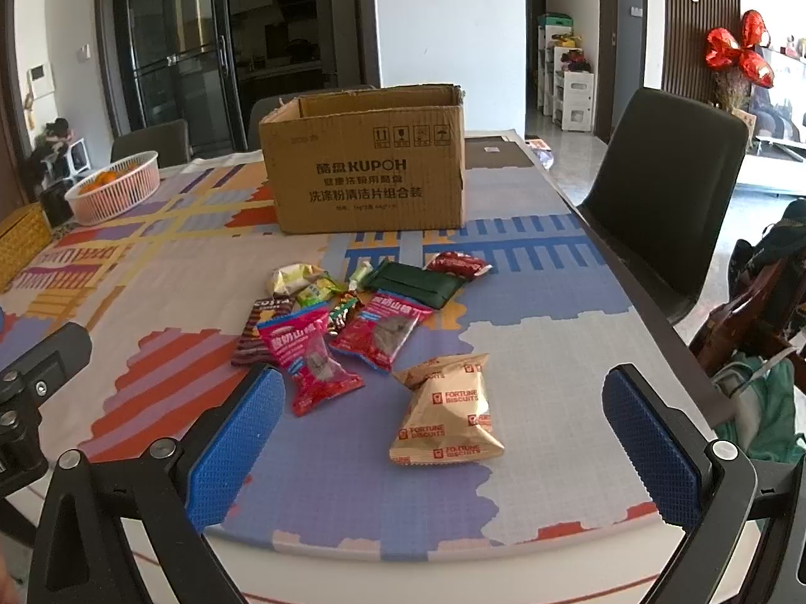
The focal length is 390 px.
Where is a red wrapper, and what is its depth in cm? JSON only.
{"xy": [457, 264], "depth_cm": 37.2}
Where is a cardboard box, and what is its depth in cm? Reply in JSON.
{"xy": [351, 159], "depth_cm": 41.0}
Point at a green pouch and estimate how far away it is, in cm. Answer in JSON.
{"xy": [432, 290], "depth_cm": 35.2}
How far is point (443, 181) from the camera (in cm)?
42.5
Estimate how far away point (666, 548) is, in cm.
14.5
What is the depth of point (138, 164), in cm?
71.7
